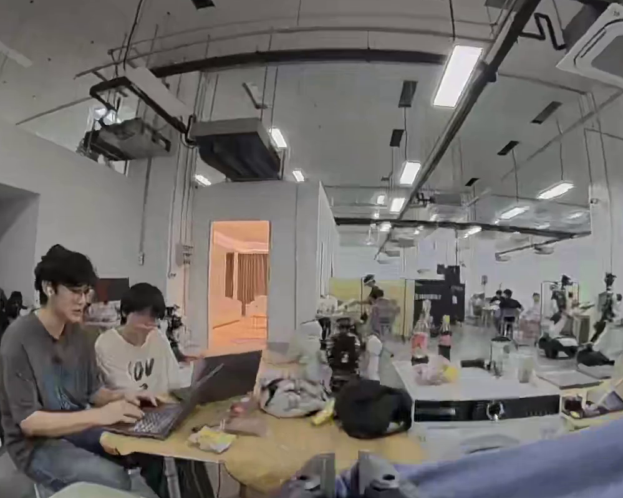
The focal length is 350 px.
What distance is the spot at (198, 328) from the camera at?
Around 5882 millimeters
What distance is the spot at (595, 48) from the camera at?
Around 2047 millimeters
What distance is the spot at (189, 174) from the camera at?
Around 6170 millimeters
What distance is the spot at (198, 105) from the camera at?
Around 5840 millimeters
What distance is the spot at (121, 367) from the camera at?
Around 1391 millimeters
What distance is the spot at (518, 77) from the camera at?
Around 5445 millimeters
